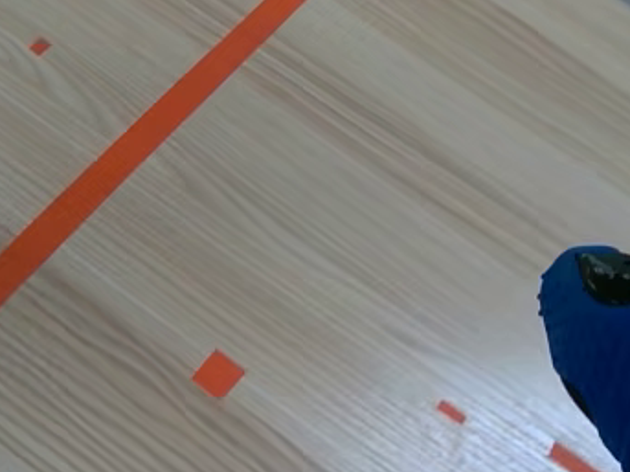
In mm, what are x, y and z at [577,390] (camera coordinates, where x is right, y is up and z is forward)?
(38, -23, 104)

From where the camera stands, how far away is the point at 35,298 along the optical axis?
35.6 cm

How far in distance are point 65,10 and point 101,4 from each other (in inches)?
0.86

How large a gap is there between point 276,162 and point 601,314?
327mm

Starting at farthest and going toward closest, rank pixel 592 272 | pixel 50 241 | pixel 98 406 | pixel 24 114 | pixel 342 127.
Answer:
pixel 342 127 → pixel 24 114 → pixel 50 241 → pixel 98 406 → pixel 592 272

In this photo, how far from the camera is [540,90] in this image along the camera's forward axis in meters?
0.475

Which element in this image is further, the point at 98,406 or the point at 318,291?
the point at 318,291

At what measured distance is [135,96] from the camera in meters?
0.415

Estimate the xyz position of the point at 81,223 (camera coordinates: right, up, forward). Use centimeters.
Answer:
(-12.2, 0.7, 37.7)

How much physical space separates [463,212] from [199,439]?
7.84 inches

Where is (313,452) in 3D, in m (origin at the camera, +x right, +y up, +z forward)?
(-0.001, -0.106, 0.351)

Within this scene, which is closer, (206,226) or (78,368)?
(78,368)

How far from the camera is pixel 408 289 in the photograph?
0.398 m

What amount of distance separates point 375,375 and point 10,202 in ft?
0.691

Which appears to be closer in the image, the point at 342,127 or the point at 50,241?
the point at 50,241

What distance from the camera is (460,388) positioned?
1.246 ft

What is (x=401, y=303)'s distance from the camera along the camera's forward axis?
393mm

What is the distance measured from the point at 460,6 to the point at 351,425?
29.6cm

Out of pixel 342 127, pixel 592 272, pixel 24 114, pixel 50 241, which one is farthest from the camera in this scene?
pixel 342 127

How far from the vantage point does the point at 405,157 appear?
1.420ft

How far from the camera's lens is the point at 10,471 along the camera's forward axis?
1.056 feet

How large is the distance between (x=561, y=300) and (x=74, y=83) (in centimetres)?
36.3

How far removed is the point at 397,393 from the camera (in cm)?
37.2
